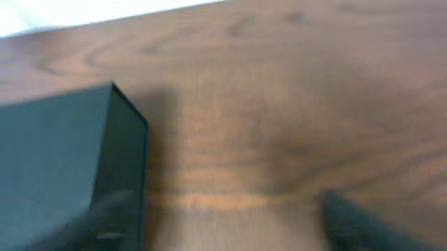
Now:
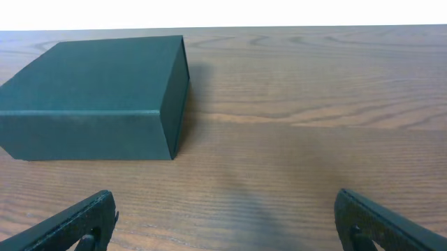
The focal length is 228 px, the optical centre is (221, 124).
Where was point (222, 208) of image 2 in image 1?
out of view
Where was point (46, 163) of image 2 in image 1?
out of view
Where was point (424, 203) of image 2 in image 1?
out of view
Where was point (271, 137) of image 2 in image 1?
[271, 235]
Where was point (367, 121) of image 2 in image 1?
[415, 187]
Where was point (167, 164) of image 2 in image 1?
out of view
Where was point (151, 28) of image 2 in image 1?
[91, 23]
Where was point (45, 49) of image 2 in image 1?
out of view
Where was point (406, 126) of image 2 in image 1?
out of view
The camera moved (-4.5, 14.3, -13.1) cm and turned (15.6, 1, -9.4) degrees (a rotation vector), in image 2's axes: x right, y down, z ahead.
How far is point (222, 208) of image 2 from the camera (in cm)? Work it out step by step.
Same point in image 1: out of view, so can't triangulate
Depth by eye: about 23.6 cm
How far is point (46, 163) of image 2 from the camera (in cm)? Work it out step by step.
Same point in image 1: out of view, so can't triangulate
Depth by eye: about 29.0 cm
